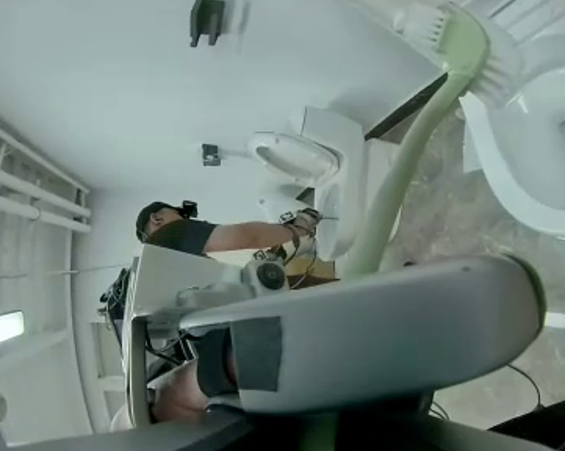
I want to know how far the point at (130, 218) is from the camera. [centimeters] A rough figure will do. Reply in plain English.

It's roughly 284 centimetres from the lens.

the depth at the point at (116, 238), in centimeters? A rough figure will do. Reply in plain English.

The point at (116, 238) sits about 277 centimetres away.

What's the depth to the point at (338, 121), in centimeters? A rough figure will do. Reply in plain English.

The point at (338, 121) sits about 120 centimetres away.

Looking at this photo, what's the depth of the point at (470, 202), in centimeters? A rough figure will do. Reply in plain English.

Roughly 86 centimetres.

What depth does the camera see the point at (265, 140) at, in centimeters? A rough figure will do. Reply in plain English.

The camera is 119 centimetres from the point at (265, 140).

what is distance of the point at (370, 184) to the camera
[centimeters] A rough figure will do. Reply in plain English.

Roughly 126 centimetres from the viewpoint.

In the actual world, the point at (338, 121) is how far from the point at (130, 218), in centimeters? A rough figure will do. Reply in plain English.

Somewhere around 277 centimetres.

